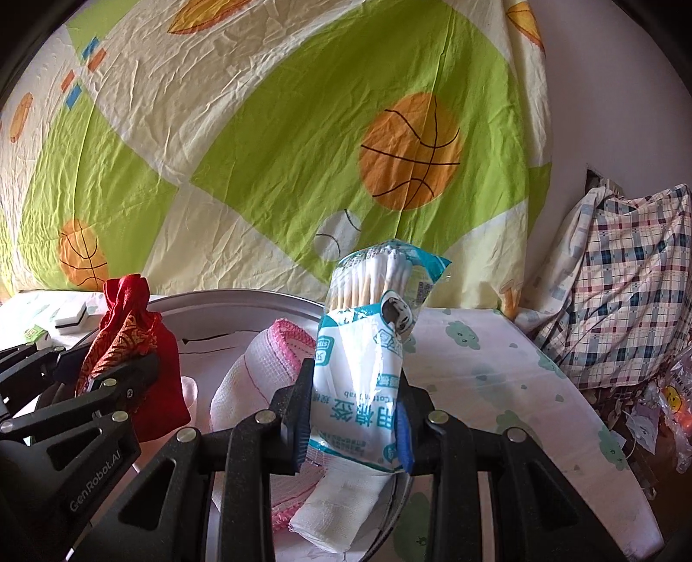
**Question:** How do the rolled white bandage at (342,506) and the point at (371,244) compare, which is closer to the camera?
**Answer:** The nearer one is the rolled white bandage at (342,506).

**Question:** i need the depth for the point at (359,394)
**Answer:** Maybe 9.4 centimetres.

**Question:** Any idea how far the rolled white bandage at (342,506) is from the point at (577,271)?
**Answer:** Around 48.3 centimetres.

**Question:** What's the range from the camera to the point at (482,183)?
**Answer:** 30.6 centimetres.

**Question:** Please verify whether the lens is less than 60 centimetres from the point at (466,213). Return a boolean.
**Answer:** True

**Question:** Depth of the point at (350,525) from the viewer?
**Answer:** Estimated at 9.4 centimetres.

